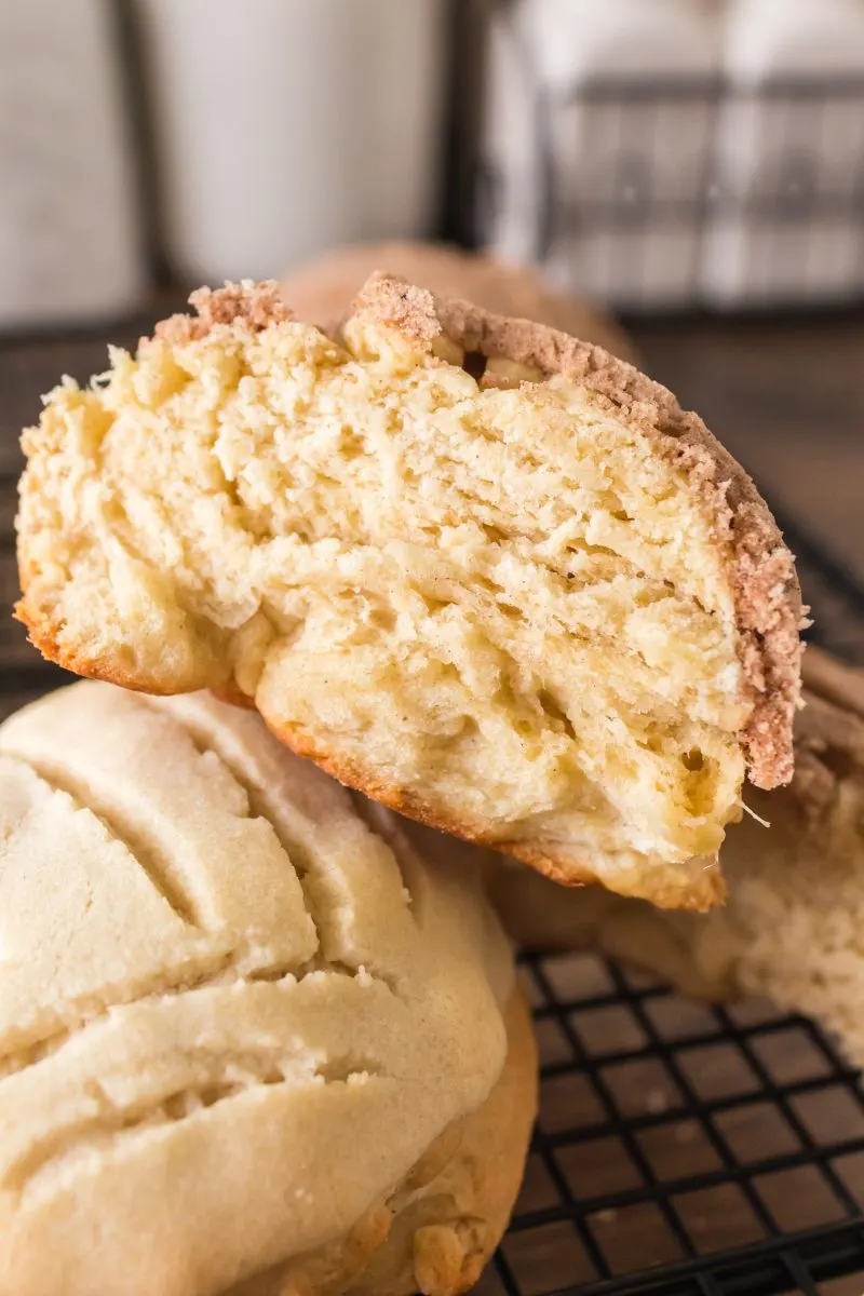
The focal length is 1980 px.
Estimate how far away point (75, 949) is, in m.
0.23
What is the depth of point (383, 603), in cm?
24.3
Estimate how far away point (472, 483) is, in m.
0.24
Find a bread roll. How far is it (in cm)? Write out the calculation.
Position in the image: (433, 576)
Edges: (44, 414), (790, 718)
Size in the image = √((790 - 44)² + (718 - 414)²) = 806 px
Actual size ≈ 9.8 cm
Distance from the camera = focal length × actual size / size in the image = 1980 × 9.8 / 806 = 24.1 cm
